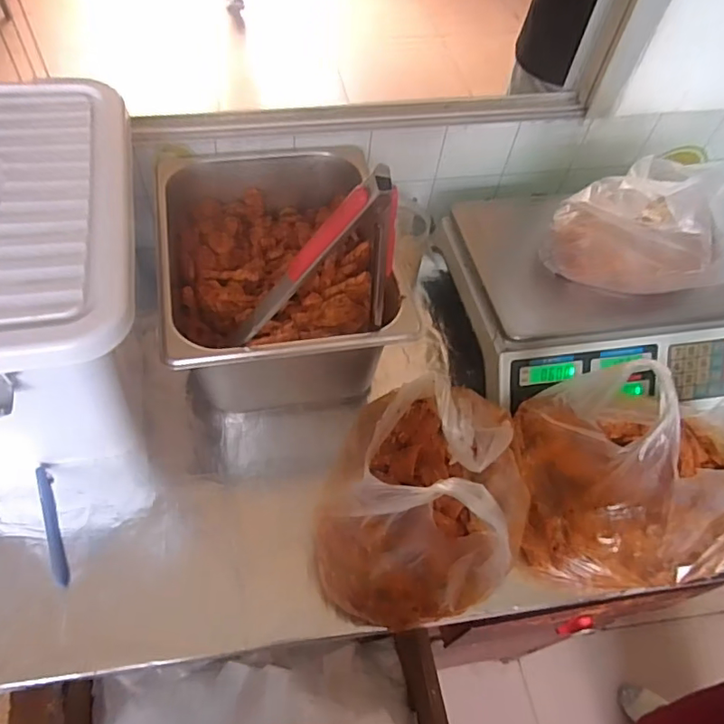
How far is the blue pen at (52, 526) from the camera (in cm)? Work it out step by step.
Edge pixels: (42, 463), (63, 587)
Actual size across the line of sight ≈ 13.4 cm
Size in pixels = √((63 - 42)² + (587 - 463)²) = 126 px
Focal length ≈ 540 px
Depth = focal length × actual size / size in pixels = 540 × 13.4 / 126 = 57.4 cm
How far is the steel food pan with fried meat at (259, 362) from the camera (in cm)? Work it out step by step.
Edge pixels: (157, 242), (426, 242)
Actual size across the line of sight ≈ 32.9 cm
Size in pixels = 426 - 157 = 269 px
Depth = focal length × actual size / size in pixels = 540 × 32.9 / 269 = 66.0 cm
